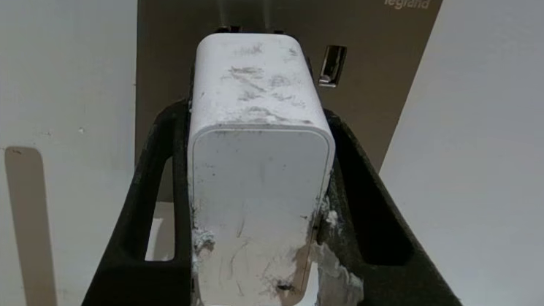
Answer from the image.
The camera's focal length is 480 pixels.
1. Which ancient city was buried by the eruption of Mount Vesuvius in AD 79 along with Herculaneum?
Pompeii
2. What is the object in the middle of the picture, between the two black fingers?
It looks like a white power adapter with rounded corners.
3. distance camera the adapter at <259, 177>
102 millimetres
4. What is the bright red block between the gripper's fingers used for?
The block between the fingers is white with dark smudges, not bright red, and it looks like a plug-in power adapter.
5. Tell me how far into the scene the wall socket at <381, 60> sits, measured from the camera.
153 millimetres
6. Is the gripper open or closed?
The gripper is partly open, with its fingers on either side of the white block.
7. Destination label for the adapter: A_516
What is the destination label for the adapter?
A_516
